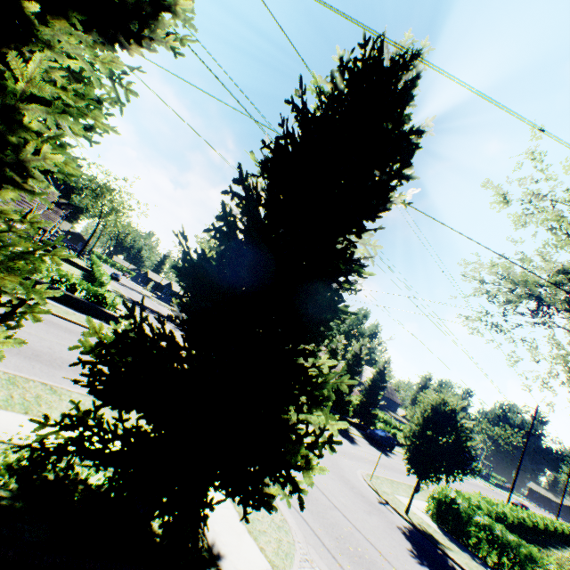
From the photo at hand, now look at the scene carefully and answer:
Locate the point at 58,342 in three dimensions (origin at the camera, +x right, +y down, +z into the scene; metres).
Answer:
(-9.43, 2.39, 11.85)

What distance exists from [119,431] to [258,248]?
22.4 feet

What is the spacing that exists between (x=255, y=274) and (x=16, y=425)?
6.03 metres

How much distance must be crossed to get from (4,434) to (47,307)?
40.6 ft

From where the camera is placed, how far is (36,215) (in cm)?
457

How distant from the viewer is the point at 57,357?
34.2 ft

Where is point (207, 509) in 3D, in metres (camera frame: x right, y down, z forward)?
(-1.81, 5.23, 6.63)

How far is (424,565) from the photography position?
395 inches

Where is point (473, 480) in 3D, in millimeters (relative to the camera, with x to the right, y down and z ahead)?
(37364, 38777, 56531)

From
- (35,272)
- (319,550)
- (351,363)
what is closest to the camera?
(35,272)

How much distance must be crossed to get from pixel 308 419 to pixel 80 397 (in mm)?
7072

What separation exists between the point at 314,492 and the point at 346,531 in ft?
6.02

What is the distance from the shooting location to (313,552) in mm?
7340

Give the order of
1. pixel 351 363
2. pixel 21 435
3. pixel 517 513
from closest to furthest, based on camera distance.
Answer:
pixel 21 435, pixel 517 513, pixel 351 363

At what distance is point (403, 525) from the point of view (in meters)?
12.8

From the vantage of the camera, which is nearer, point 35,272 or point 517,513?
point 35,272

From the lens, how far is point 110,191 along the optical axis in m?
67.6

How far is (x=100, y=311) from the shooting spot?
760 inches

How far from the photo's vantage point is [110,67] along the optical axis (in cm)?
379

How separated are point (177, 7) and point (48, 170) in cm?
287

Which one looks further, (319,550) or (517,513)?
(517,513)

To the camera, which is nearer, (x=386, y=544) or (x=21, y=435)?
(x=21, y=435)

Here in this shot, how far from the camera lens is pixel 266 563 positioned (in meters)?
6.01
